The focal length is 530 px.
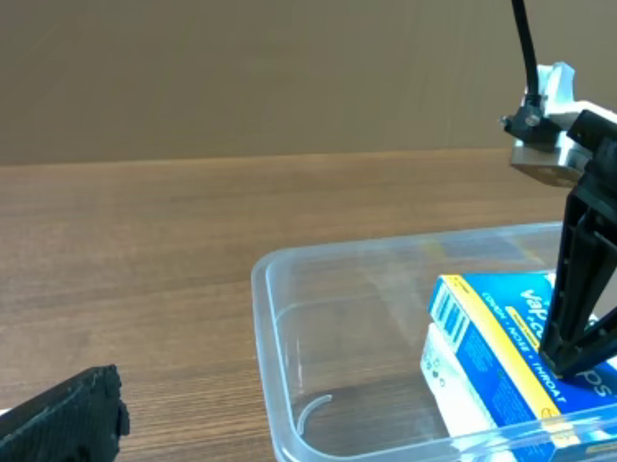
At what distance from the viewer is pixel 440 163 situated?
1.976ft

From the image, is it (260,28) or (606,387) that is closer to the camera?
(606,387)

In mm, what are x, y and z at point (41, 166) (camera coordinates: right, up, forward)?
(-275, 69, 596)

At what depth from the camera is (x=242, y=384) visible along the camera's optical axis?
332 millimetres

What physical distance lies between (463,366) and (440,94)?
0.411 meters

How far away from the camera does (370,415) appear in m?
0.309

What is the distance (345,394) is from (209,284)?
0.147 m

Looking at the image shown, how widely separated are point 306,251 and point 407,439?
0.394ft

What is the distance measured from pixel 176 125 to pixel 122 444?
36.6 cm

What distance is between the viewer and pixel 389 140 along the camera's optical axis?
61.9 cm

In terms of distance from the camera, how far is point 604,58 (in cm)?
58.5

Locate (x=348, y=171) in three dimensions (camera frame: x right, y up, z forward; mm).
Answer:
(46, 66, 585)

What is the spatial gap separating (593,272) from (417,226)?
272 mm

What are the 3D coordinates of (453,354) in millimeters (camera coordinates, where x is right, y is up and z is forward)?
(74, -63, 267)

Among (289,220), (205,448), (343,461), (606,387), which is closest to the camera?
(343,461)

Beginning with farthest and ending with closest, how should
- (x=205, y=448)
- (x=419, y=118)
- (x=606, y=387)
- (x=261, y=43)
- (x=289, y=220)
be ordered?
(x=419, y=118) → (x=261, y=43) → (x=289, y=220) → (x=205, y=448) → (x=606, y=387)

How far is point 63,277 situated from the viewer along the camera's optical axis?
427 mm

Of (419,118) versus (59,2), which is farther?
(419,118)

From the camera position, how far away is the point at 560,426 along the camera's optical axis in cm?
18.6

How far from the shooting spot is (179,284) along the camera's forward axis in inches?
16.47

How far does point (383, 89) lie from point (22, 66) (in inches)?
14.02

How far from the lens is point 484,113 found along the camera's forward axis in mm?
612
